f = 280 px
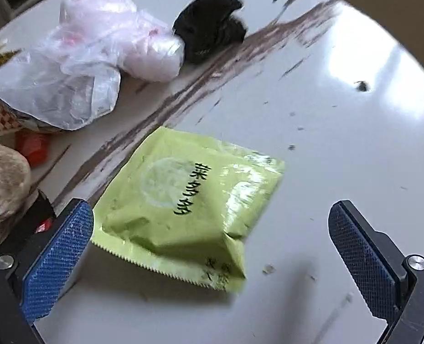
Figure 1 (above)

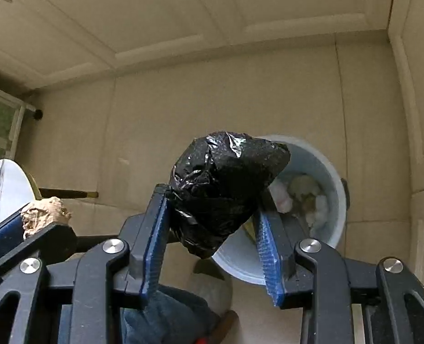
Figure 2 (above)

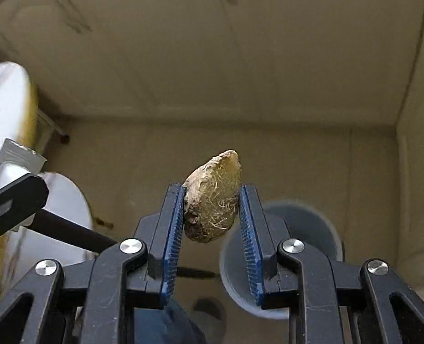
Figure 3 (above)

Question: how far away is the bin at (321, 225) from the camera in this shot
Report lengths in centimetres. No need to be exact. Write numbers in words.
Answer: Fifty-seven centimetres.

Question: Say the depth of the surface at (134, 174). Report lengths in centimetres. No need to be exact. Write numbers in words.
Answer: One hundred six centimetres.

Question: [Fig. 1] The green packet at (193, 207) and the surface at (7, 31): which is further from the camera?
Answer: The surface at (7, 31).

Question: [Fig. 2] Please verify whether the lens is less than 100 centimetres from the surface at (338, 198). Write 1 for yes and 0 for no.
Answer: 1

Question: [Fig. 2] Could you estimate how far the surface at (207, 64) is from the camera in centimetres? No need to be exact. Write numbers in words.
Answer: Eighty-two centimetres.

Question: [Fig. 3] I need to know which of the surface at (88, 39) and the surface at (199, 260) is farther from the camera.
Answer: The surface at (199, 260).

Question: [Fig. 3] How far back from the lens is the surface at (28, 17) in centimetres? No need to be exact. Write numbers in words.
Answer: Sixty-five centimetres.

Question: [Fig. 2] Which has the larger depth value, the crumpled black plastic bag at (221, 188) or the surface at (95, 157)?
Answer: The surface at (95, 157).

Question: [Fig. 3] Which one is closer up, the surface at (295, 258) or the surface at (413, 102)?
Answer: The surface at (295, 258).

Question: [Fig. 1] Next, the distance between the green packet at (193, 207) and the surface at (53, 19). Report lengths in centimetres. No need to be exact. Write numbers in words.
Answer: Twenty-eight centimetres.

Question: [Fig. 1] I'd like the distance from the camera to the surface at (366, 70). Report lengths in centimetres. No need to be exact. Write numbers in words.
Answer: Seventeen centimetres.

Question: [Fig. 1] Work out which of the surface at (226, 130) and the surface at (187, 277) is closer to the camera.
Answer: The surface at (187, 277).

